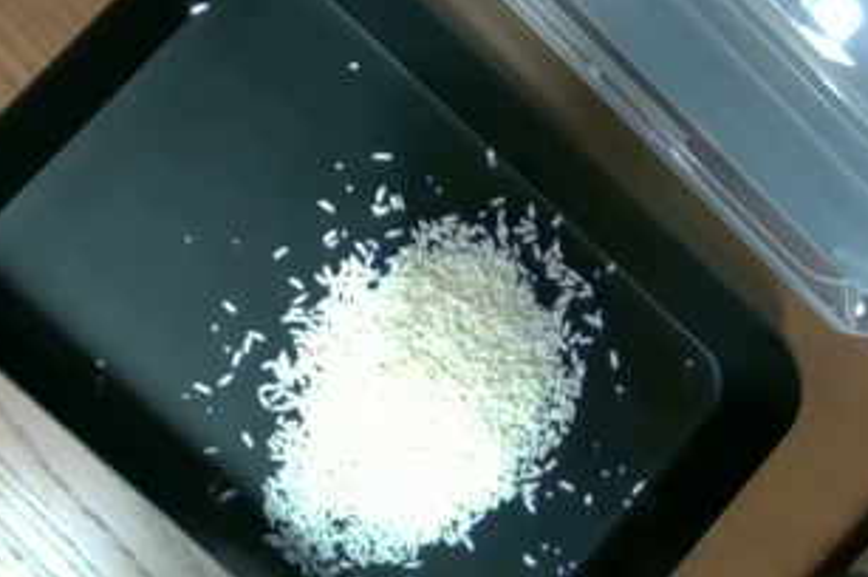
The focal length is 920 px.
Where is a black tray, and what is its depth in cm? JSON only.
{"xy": [264, 69], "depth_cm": 34.8}
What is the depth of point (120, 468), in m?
0.325
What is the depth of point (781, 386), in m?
0.349
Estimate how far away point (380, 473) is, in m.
0.345
